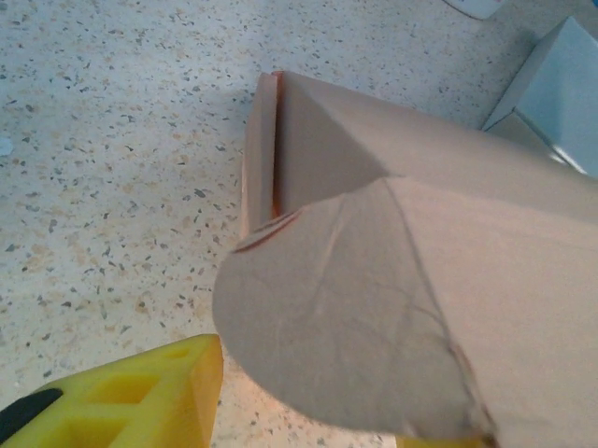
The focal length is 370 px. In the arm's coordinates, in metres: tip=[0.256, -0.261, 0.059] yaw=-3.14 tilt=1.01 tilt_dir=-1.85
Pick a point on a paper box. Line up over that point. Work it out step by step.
Paper box: pixel (547, 111)
Where the gripper would land: (250, 373)
Offset right in the image ≈ 0.177 m
Offset up in the image ≈ 0.165 m
Image right, in the arm's axes = (cos(yaw), sin(yaw)) = (cos(-3.14), sin(-3.14)) = (-1.000, -0.002)
Image up, in the arm's axes = (-sin(yaw), cos(yaw)) = (0.002, -1.000)
Move = offset right * image right + offset up * image up = 0.177 * (-1.000, -0.002) + 0.165 * (0.002, -1.000) = (-0.177, -0.165) m
Target = tip + move = (0.256, -0.261) + (-0.177, -0.165) = (0.079, -0.426) m
Distance to move = sqrt((-0.177)^2 + (-0.165)^2) = 0.242 m
Lined up to begin with (within 0.02 m)? 0.242 >= 0.02, so no
